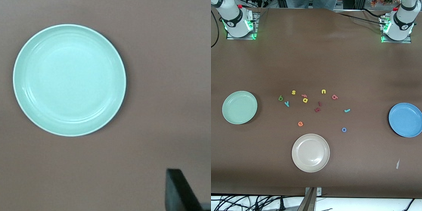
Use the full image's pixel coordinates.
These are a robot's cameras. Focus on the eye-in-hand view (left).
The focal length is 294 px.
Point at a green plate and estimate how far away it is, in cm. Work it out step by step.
Position in the image: (70, 79)
Opposite edges: (13, 80), (126, 80)
Size in the image = 126 - 13 = 113 px
True size ≈ 20.0 cm
Depth = focal length · true size / size in the image = 294 · 20.0 / 113 = 52.0 cm
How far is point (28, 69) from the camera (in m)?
0.527
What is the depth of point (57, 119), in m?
0.540
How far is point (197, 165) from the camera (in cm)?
54.1
